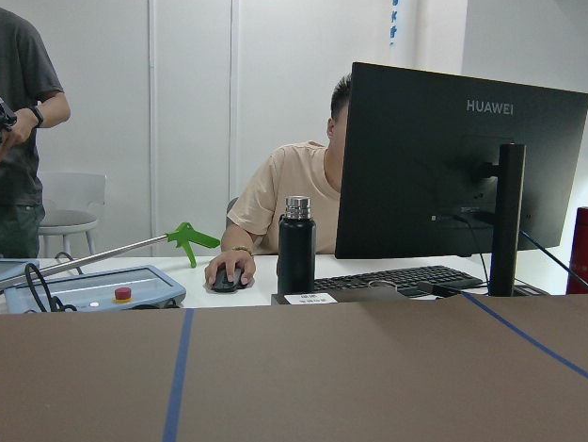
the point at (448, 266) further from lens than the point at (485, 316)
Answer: yes
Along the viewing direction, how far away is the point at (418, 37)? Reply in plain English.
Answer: 2232 mm.
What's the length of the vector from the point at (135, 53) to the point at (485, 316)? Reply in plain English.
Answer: Around 2109 mm.
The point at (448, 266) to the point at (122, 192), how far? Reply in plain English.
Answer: It comes to 1700 mm.
